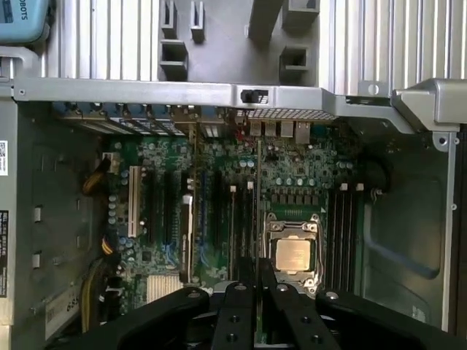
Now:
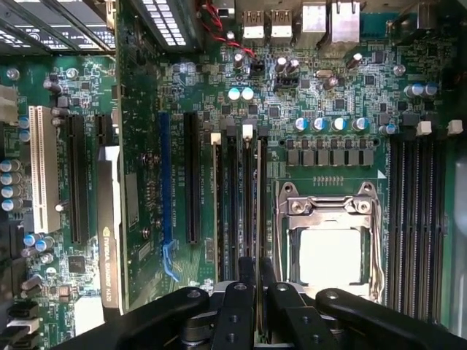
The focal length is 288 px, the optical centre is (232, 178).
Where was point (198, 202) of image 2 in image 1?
[220, 222]
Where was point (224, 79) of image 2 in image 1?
[237, 154]
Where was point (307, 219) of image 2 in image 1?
[281, 233]
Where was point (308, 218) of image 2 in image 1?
[281, 233]
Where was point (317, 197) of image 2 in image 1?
[286, 221]
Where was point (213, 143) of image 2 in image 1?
[232, 191]
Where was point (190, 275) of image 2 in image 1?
[213, 264]
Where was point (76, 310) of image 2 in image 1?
[147, 282]
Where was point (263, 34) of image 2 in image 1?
[260, 133]
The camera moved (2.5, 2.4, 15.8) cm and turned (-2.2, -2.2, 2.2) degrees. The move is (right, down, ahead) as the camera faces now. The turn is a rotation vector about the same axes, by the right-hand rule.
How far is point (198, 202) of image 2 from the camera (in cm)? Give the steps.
In image 1: (220, 222)
Lens distortion: small
Corrected for the turn = (220, 222) rotated by (2.2, 2.2, -2.2) degrees = (233, 211)
Shift in x = 233 − 198 = 35 px
Pixels from centre = 233 − 232 = 1 px
Depth = (focal length × move right − pixels from centre × move ahead) / shift = (288 × 2.5 − 1 × 15.8) / 35 = (720 − 15.8) / 35 = 704.2 / 35 = 20.1 cm
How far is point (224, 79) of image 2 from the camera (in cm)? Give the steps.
In image 1: (237, 154)
Lens distortion: small
Corrected for the turn = (237, 154) rotated by (2.2, 2.2, -2.2) degrees = (247, 142)
Shift in y = 142 − 79 = 63 px
Pixels from centre = 142 − 178 = -36 px
Depth = (focal length × move down − pixels from centre × move ahead) / shift = (288 × 2.4 − (-36) × 15.8) / 63 = (691.2 − (-568.8)) / 63 = 1260 / 63 = 20.0 cm
